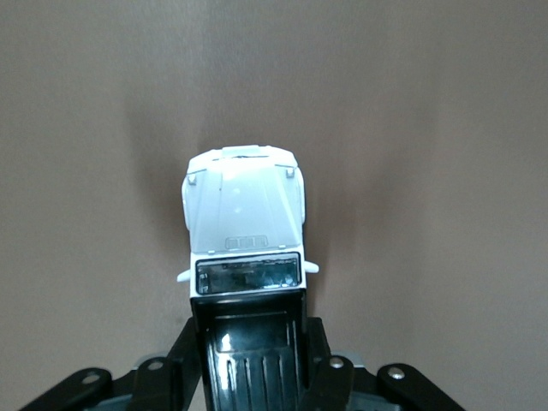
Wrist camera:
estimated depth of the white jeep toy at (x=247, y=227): 13.3 centimeters
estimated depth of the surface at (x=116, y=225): 16.0 centimeters
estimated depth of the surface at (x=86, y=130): 14.9 centimeters
